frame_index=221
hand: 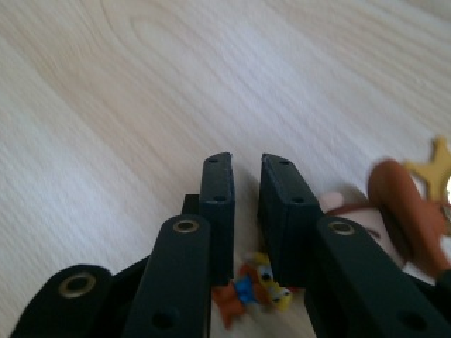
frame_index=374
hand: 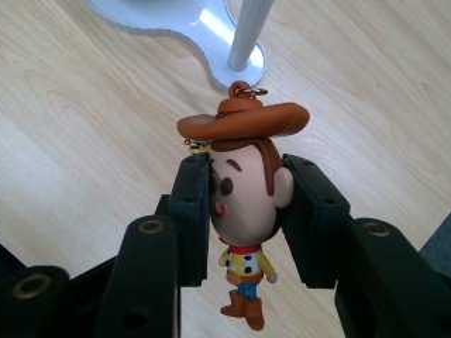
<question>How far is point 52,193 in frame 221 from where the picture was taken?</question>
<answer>roughly 11.5 centimeters</answer>
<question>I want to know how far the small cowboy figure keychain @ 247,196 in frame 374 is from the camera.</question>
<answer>roughly 9.4 centimeters</answer>
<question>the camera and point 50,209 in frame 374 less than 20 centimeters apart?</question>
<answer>no</answer>
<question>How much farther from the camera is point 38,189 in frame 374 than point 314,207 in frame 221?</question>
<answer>22.5 centimeters</answer>
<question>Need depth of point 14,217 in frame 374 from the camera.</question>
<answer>roughly 29.4 centimeters</answer>
